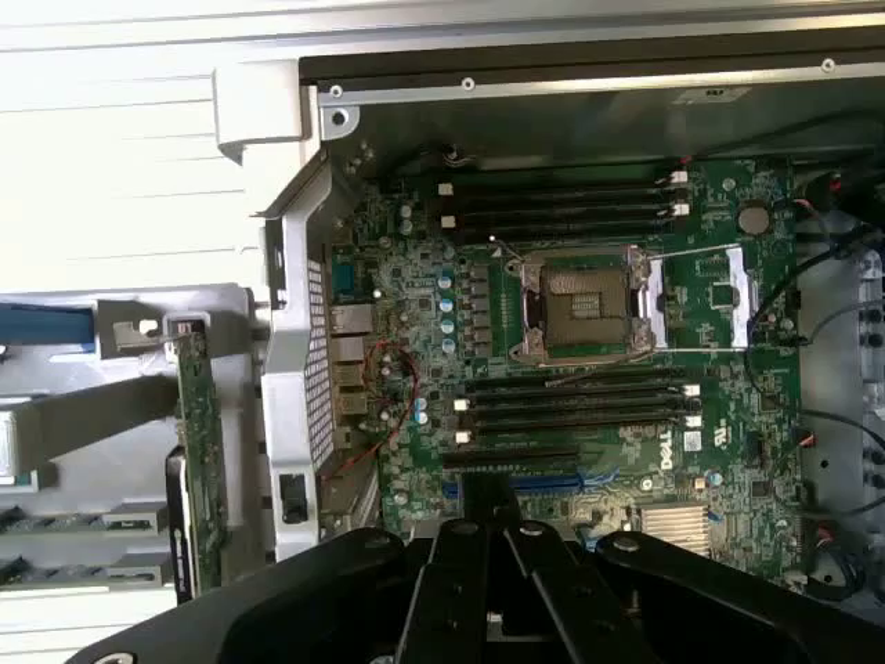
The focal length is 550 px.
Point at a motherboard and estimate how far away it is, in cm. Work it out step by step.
Pixel: (539, 324)
Opposite edges: (560, 169), (568, 527)
Span in pixels = sqrt((568 - 560)**2 + (527 - 169)**2) = 358 px
Real span ~ 23.7 cm
Depth = focal length * real span / span in pixels = 550 * 23.7 / 358 = 36.4 cm
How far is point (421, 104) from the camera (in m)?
0.210
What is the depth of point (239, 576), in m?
0.356
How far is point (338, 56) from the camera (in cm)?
20.3
